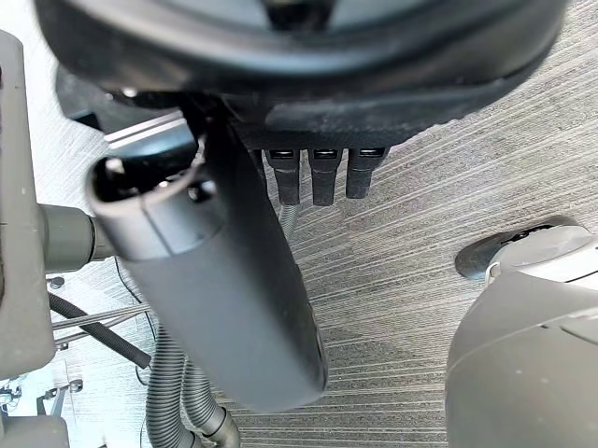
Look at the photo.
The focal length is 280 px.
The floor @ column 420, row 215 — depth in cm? 63.3 cm.
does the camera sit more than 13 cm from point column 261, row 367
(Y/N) N.
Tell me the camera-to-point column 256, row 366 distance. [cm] 6.9 cm.
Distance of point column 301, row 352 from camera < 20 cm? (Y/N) Y.
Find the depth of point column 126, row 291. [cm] 114.3 cm.
